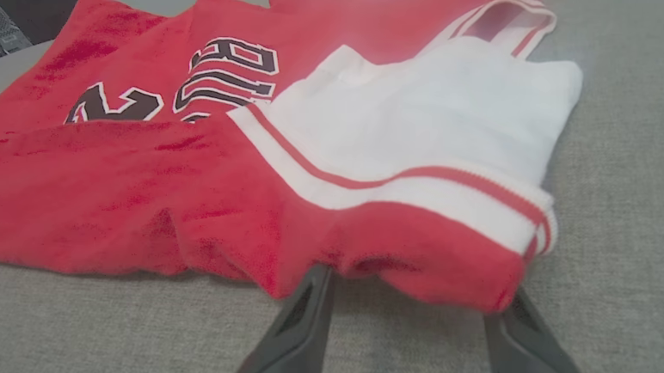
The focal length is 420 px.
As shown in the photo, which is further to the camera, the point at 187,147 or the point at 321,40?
the point at 321,40

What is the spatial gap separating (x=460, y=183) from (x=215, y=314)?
0.10 meters

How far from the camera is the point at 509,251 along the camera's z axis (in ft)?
0.28

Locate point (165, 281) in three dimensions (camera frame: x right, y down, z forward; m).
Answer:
(-0.063, 0.037, 0.174)

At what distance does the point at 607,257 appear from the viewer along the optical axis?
117 millimetres

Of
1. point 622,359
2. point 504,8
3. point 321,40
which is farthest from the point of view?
point 321,40

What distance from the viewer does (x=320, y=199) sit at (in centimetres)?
14.3

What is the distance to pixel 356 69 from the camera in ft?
0.66

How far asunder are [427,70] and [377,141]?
0.04 metres

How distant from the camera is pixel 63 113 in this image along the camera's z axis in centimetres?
29.7

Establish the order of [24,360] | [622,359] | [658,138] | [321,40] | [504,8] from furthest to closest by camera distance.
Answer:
[321,40]
[504,8]
[24,360]
[658,138]
[622,359]

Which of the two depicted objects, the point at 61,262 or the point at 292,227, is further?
the point at 61,262

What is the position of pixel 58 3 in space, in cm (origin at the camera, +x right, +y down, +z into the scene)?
(-72.8, -49.1, 126.3)

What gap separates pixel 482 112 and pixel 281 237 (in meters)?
0.08

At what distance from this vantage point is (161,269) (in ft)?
0.56

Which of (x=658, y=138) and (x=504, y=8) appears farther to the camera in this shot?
(x=504, y=8)

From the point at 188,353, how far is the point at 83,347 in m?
0.05

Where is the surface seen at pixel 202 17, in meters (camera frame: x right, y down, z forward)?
(-0.083, -0.110, 0.295)

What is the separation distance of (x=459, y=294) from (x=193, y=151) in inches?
5.53

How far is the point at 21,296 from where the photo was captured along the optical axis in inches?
7.90

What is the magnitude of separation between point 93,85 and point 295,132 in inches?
6.91

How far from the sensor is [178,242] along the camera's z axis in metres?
0.16

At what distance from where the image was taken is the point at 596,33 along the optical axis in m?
0.19
